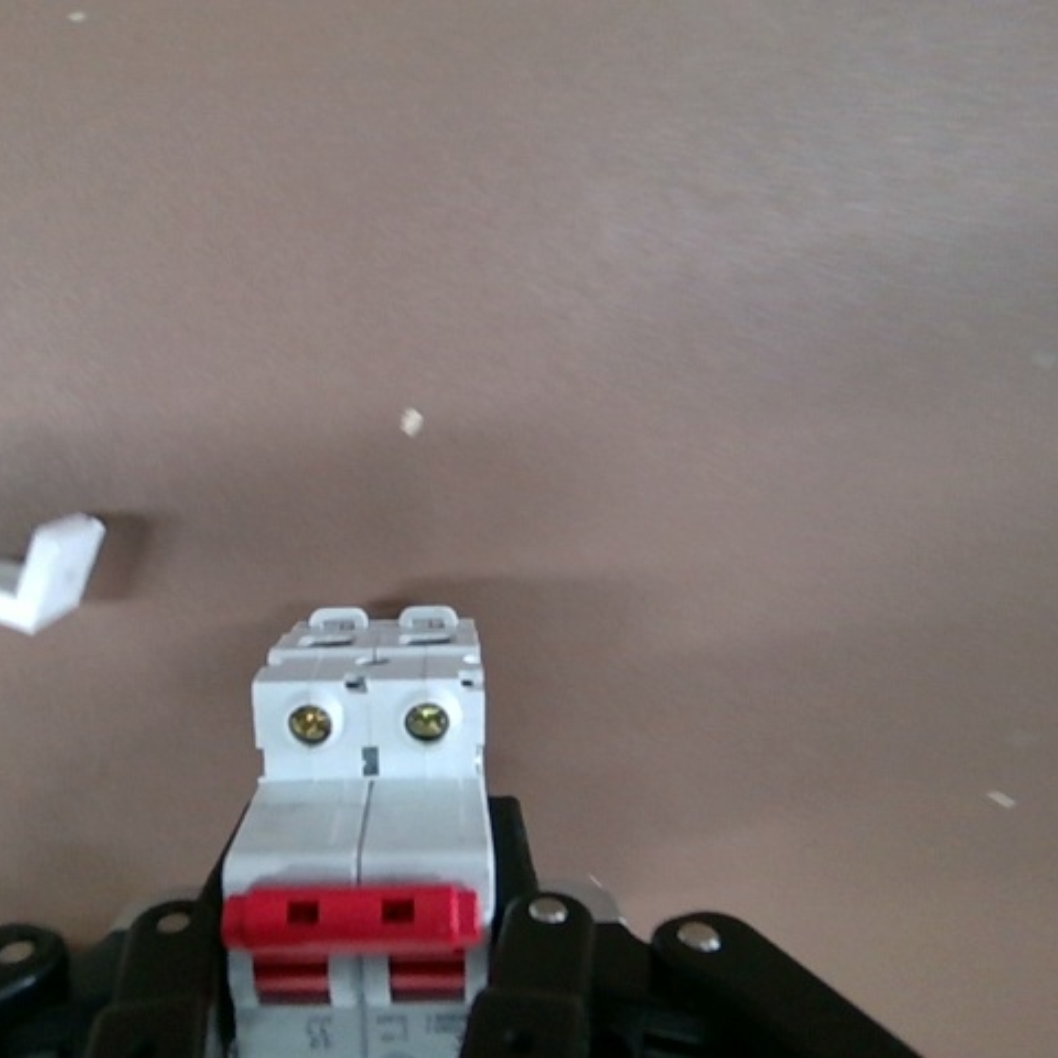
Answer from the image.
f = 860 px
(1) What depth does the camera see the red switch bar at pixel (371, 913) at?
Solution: Somewhere near 10.6cm.
